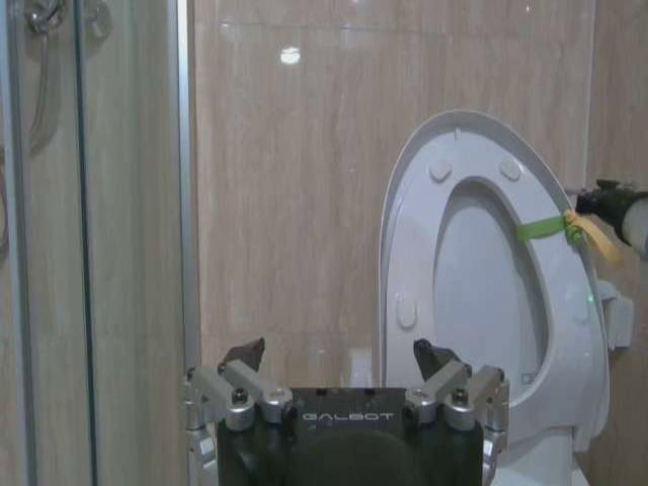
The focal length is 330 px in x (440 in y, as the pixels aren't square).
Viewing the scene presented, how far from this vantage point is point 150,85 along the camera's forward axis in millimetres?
793

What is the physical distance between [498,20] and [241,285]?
2.893 ft

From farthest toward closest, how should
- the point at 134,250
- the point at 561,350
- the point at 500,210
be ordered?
the point at 134,250
the point at 500,210
the point at 561,350

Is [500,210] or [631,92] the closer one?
[500,210]

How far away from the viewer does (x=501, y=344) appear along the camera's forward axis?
1.996ft

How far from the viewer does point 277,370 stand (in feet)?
2.906

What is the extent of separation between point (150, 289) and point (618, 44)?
1259 mm

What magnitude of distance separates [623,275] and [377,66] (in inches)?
29.00

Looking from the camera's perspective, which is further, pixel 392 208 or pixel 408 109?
pixel 408 109

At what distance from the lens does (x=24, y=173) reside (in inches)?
31.87

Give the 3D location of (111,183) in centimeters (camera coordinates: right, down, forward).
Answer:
(-53.0, -11.9, 79.4)

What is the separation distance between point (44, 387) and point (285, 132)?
78.7cm

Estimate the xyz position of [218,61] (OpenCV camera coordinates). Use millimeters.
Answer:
(-295, -372, 864)

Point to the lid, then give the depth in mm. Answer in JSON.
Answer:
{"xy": [487, 284], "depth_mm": 608}

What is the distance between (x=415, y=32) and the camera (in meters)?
0.881

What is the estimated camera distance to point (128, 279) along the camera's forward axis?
2.589 feet

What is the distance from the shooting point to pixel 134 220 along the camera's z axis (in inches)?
30.98

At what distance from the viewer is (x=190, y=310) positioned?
0.830m
